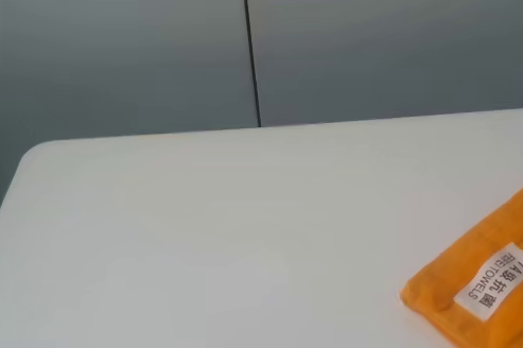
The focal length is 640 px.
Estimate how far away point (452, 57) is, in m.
0.751
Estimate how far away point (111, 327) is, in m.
0.503
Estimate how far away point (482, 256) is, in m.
0.510
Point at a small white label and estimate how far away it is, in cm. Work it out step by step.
Position in the image: (510, 265)
Opposite edges: (482, 266), (509, 293)
Size in the image = sqrt((509 - 482)^2 + (293 - 266)^2) = 38 px
Physical size ≈ 2.9 cm
Distance from the camera = focal length * physical size / size in the image = 640 * 2.9 / 38 = 48.8 cm
